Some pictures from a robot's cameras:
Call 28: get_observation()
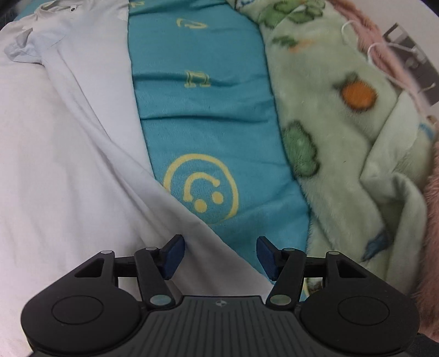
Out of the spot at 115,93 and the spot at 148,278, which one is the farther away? spot at 115,93
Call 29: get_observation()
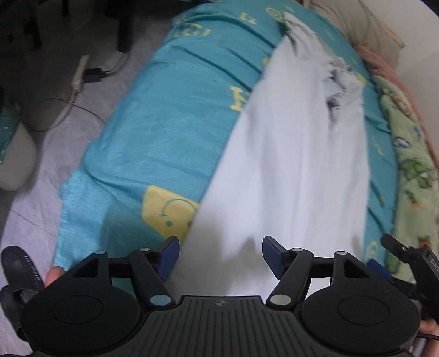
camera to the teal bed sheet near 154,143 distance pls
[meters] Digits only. 0.202
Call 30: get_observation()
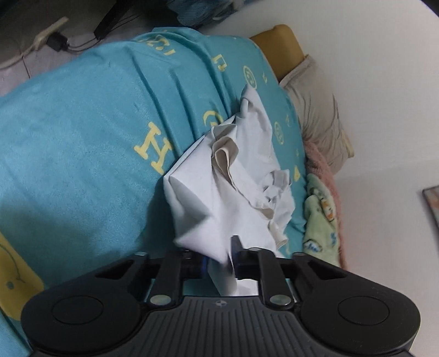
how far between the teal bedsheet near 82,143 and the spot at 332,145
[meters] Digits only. 1.128
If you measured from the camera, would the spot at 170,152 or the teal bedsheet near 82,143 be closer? teal bedsheet near 82,143
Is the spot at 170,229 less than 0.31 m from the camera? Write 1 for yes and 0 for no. 1
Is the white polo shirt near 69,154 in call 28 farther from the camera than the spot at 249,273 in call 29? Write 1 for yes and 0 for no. 0
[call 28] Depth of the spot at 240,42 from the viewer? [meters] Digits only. 0.309
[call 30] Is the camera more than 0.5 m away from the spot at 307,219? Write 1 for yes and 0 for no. 1
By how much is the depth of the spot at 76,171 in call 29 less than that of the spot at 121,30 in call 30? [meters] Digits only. 0.419
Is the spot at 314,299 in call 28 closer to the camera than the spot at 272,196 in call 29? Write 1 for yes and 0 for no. 1
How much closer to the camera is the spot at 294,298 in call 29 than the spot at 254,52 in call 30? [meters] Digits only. 0.562
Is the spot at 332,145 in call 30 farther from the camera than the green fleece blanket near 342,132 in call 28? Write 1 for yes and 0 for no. 1
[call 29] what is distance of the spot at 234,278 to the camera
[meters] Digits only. 0.183
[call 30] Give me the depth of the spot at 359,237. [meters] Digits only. 0.924
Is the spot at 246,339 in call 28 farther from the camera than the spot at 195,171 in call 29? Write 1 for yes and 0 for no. 0
